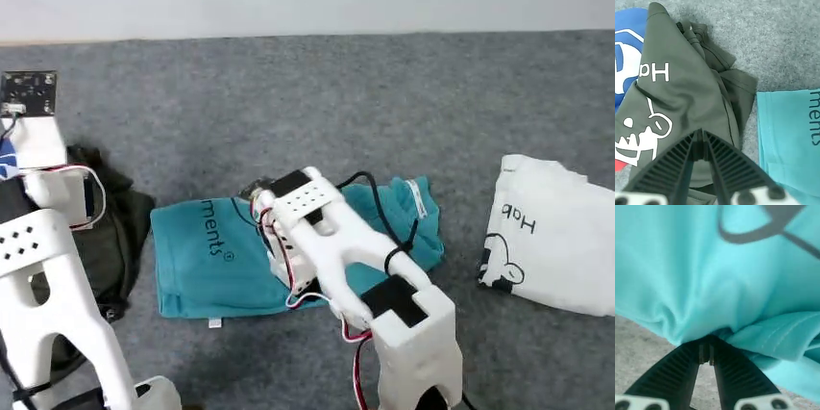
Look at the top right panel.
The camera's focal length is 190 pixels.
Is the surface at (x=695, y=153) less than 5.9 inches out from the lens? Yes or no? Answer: yes
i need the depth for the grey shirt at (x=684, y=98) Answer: ~8.0 inches
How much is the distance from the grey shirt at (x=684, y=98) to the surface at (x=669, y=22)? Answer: ~3.1 inches
